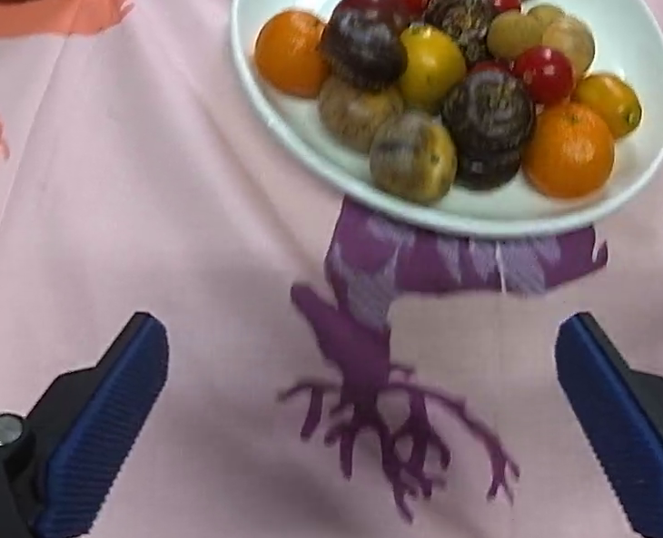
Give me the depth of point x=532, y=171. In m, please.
About 0.248 m from the camera.
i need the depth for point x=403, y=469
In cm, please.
Around 22.6 cm.
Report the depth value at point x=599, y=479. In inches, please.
Approximately 8.9 in.
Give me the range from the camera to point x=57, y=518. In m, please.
It's roughly 0.070 m from the lens.
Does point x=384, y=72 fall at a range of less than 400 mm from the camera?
Yes.
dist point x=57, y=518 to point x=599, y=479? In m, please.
Close to 0.234 m.
